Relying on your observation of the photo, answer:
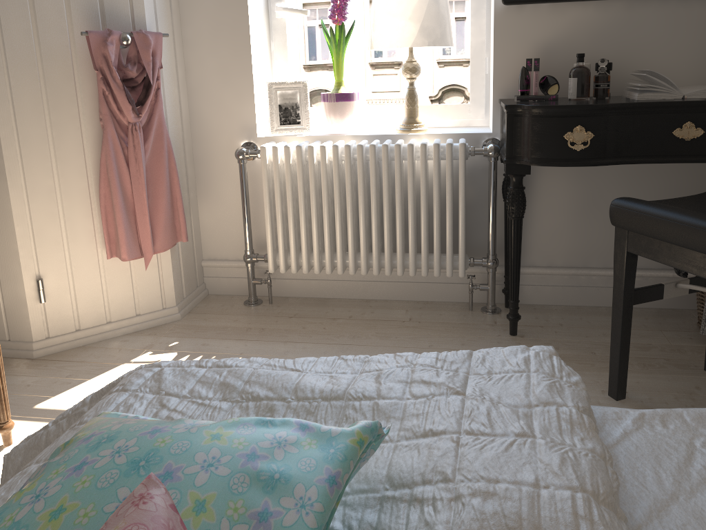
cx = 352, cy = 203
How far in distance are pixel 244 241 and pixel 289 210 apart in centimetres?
35

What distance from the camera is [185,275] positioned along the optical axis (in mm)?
2513

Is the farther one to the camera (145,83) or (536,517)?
(145,83)

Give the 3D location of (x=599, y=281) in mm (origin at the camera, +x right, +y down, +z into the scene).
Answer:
(971, 308, 2397)

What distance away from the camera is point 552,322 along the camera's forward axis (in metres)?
2.28

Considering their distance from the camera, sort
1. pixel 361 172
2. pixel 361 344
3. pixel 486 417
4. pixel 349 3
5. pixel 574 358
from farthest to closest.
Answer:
pixel 349 3 → pixel 361 172 → pixel 361 344 → pixel 574 358 → pixel 486 417

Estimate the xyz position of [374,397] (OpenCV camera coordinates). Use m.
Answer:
(0.03, 0.26, 0.80)

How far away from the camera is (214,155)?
2.57m

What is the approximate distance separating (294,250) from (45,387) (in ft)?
3.21

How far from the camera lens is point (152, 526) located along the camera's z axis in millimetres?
397

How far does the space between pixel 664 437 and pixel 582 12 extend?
179 cm

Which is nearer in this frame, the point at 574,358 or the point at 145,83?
the point at 574,358

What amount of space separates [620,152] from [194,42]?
1.66 metres

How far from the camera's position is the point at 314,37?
2.64 m

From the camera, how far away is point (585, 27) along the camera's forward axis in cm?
221

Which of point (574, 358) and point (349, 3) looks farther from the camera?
point (349, 3)

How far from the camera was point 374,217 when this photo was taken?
2336mm

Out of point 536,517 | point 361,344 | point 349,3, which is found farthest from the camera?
point 349,3

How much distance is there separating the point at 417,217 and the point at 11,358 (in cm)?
158

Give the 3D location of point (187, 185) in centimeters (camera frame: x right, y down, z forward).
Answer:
(-69, -7, 254)

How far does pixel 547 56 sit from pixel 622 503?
186 centimetres

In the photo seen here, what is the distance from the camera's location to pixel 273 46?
2693mm

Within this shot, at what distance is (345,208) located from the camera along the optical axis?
2.44m
